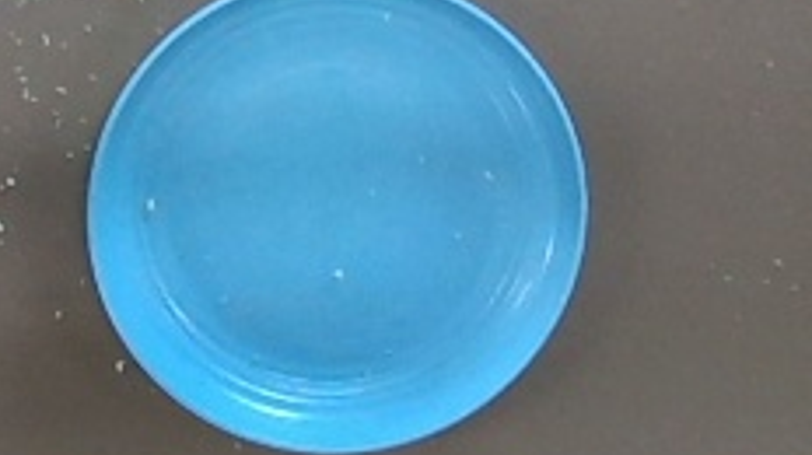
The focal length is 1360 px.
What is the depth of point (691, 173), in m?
0.56
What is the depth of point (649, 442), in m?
0.58
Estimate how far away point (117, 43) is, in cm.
54.9
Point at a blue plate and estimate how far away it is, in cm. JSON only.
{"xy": [341, 166], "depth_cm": 55.2}
